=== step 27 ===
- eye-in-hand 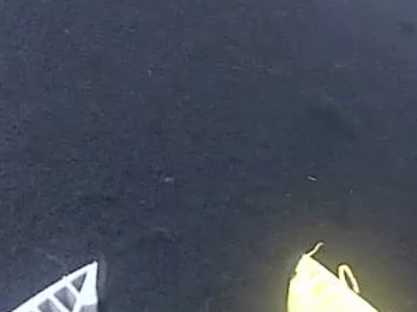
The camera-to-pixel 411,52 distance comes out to 0.391 meters.
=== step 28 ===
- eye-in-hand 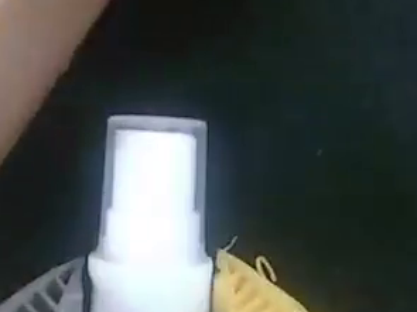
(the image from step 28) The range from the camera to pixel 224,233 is 0.127 meters.
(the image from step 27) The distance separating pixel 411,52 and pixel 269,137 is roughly 0.124 meters.
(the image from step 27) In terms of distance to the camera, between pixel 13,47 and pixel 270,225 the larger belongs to pixel 13,47.
